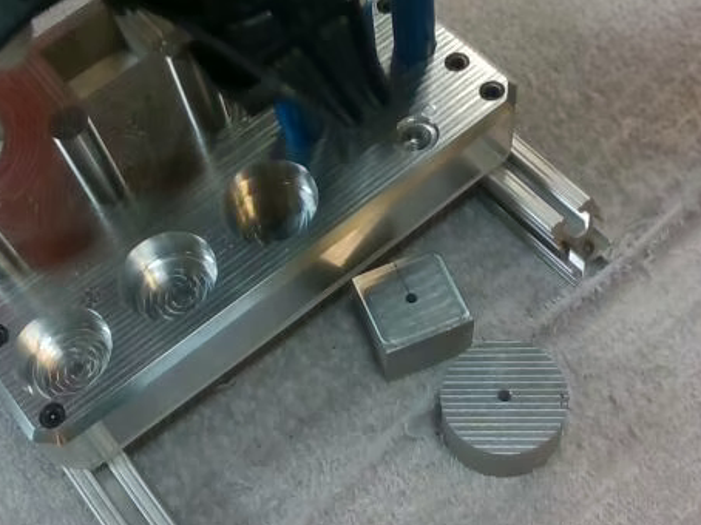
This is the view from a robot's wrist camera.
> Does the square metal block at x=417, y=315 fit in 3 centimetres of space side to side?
no
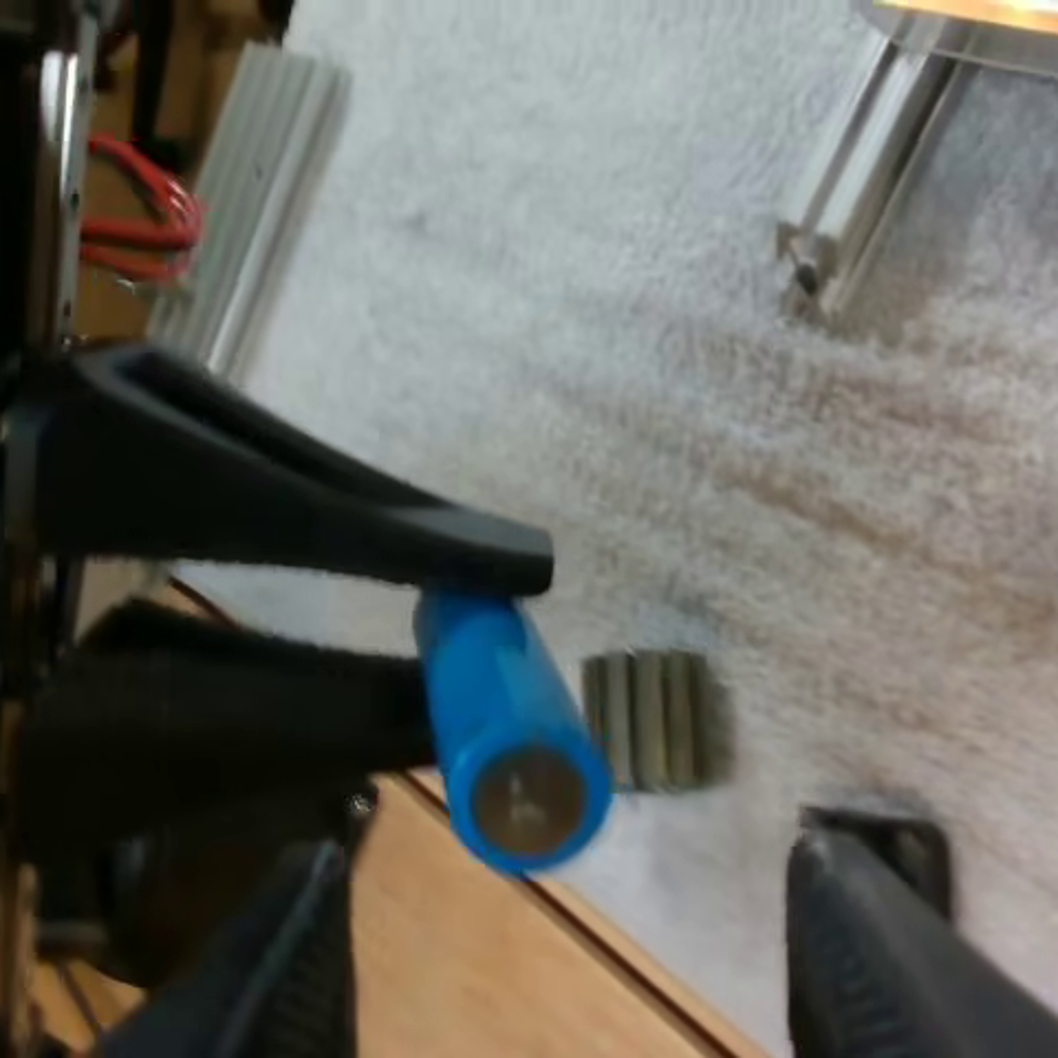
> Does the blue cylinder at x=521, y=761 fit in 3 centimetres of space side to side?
yes
